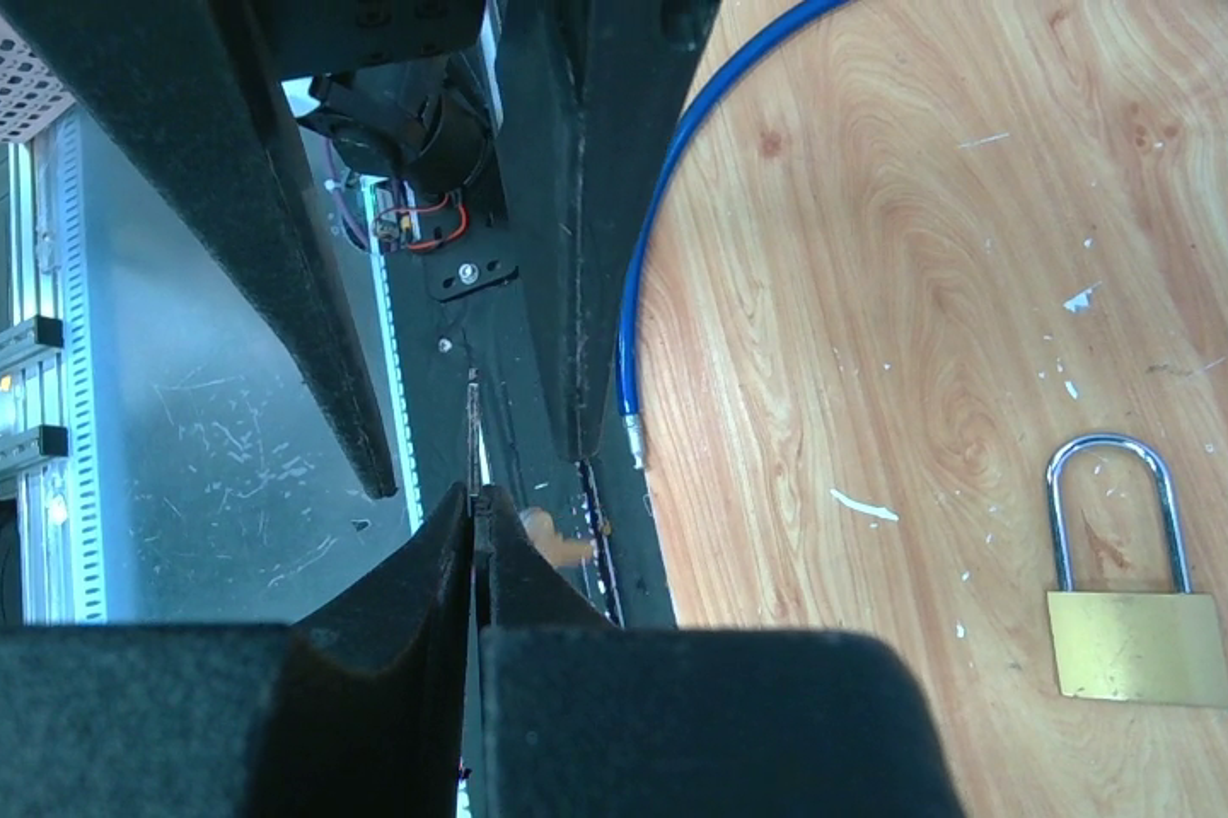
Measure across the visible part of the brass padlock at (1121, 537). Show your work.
Real size ≈ 11.4 cm
Endpoints: (1105, 433), (1147, 701)
Size in pixels = √((1147 - 1105)² + (701 - 433)²) = 271 px
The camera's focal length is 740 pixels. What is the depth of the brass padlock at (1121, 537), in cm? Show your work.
Depth = focal length · real size / size in pixels = 740 · 11.4 / 271 = 31.1 cm
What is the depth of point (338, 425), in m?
0.117
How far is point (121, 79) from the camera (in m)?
0.073
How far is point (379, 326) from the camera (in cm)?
53.6
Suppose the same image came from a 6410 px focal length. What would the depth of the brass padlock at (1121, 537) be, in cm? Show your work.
Depth = focal length · real size / size in pixels = 6410 · 11.4 / 271 = 269.6 cm
